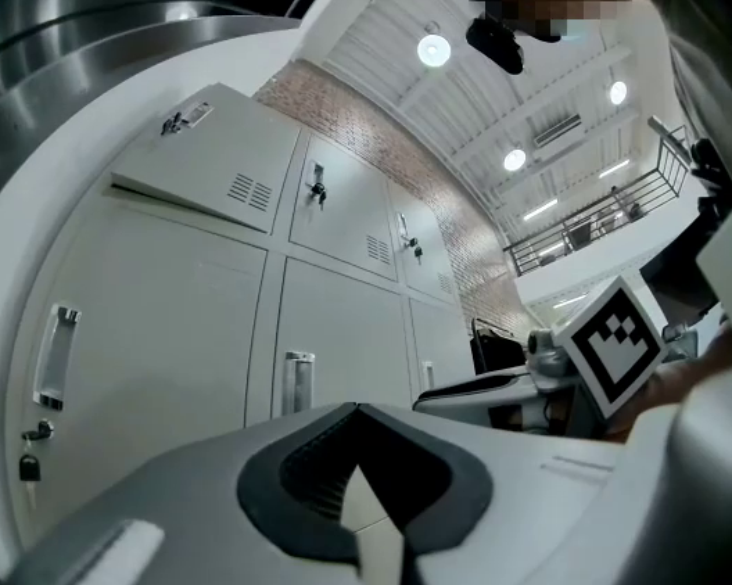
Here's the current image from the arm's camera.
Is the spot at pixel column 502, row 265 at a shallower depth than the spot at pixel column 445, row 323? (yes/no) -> No
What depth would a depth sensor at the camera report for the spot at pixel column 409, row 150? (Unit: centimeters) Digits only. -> 269.6
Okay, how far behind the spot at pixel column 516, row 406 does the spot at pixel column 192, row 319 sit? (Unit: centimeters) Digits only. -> 7.3
